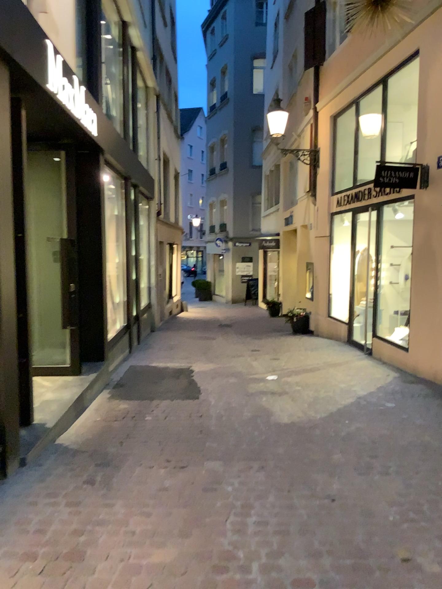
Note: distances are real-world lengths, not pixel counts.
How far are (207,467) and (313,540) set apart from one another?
112 centimetres

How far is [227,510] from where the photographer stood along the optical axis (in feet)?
9.17

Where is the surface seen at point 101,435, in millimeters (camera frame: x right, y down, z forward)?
(-1002, 1240, 4145)

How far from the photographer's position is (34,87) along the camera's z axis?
11.7ft

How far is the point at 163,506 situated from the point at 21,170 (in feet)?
7.59

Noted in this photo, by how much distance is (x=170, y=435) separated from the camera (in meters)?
4.20

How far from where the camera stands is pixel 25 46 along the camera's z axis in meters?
3.23

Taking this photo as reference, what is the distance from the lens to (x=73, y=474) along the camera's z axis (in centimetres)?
329

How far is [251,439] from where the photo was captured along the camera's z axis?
411 cm

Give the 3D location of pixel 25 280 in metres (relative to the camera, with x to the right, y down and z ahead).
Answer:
(-1.32, -0.05, 3.34)

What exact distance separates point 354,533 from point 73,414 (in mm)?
2852

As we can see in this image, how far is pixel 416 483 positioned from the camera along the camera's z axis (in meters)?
3.17

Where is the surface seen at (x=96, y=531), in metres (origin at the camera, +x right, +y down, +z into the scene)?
(-0.64, 1.26, 2.55)

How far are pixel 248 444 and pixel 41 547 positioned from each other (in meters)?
1.93

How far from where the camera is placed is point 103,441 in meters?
3.98

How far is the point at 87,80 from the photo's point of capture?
15.8ft
